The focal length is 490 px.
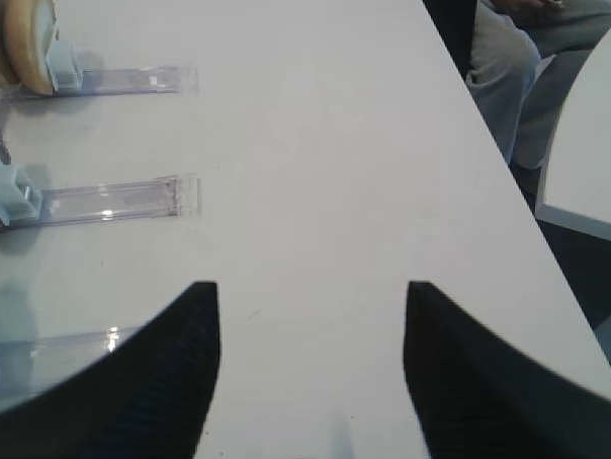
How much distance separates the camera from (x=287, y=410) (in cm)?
30.5

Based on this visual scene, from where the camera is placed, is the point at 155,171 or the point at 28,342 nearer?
the point at 28,342

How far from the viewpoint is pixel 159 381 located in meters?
0.080

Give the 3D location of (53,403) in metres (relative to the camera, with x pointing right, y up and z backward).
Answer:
(-0.035, -0.024, -0.070)

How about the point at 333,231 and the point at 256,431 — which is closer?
the point at 256,431

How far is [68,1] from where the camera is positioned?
549 millimetres

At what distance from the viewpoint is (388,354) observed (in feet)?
1.079

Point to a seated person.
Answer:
(523, 45)

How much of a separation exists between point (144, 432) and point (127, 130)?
0.406 meters

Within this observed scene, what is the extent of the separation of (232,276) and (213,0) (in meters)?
0.369

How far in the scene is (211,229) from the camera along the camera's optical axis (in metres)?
0.381

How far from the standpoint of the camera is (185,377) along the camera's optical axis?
0.310 ft

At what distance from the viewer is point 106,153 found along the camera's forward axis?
420mm

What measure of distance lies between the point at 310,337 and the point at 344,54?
32.0cm

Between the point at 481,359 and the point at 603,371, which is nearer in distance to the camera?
the point at 481,359

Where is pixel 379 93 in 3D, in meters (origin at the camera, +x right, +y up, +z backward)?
(0.073, 0.134, -0.483)

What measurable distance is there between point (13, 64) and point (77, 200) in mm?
127

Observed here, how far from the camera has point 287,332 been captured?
0.335 m
